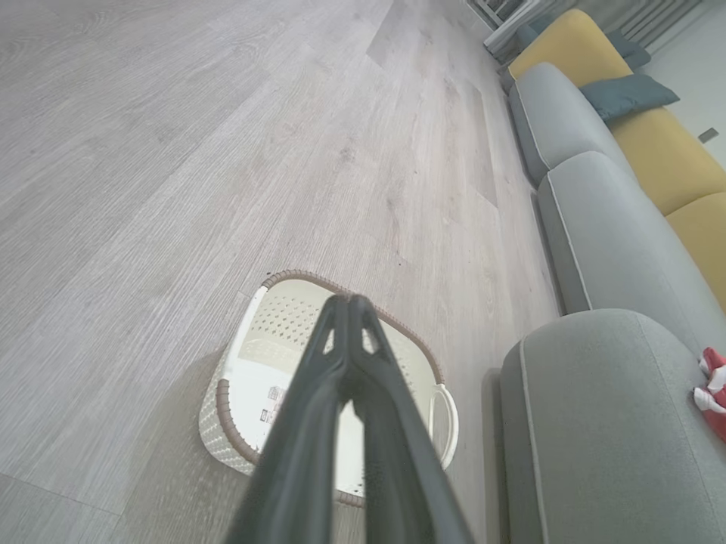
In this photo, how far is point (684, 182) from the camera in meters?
1.841

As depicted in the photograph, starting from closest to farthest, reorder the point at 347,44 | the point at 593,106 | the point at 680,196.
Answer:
1. the point at 347,44
2. the point at 680,196
3. the point at 593,106

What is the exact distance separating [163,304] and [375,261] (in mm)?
456

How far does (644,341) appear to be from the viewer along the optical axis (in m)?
0.631

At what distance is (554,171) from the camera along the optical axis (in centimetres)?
177.4

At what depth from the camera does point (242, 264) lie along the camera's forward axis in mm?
619

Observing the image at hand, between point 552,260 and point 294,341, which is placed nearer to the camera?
point 294,341

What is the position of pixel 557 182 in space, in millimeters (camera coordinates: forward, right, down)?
(1708, 906, -420)

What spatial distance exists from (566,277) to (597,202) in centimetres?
35.1

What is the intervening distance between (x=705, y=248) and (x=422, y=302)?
1.593 metres

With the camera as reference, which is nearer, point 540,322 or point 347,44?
point 540,322

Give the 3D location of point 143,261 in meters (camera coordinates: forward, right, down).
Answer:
(0.521, -0.316, -0.015)

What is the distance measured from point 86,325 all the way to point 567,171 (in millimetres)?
1885

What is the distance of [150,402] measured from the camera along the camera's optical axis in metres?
0.445

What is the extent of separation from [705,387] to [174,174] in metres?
0.954

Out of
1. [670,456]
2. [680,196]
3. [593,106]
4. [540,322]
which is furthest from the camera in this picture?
[593,106]

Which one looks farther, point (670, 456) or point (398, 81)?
point (398, 81)

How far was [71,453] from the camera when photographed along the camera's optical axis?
37.8 cm

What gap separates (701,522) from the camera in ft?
1.453

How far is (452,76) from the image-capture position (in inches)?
83.45

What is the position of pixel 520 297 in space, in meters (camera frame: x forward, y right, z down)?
(1.197, 0.506, 0.081)

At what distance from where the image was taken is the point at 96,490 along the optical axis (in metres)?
0.376

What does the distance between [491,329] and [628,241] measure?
0.664 meters
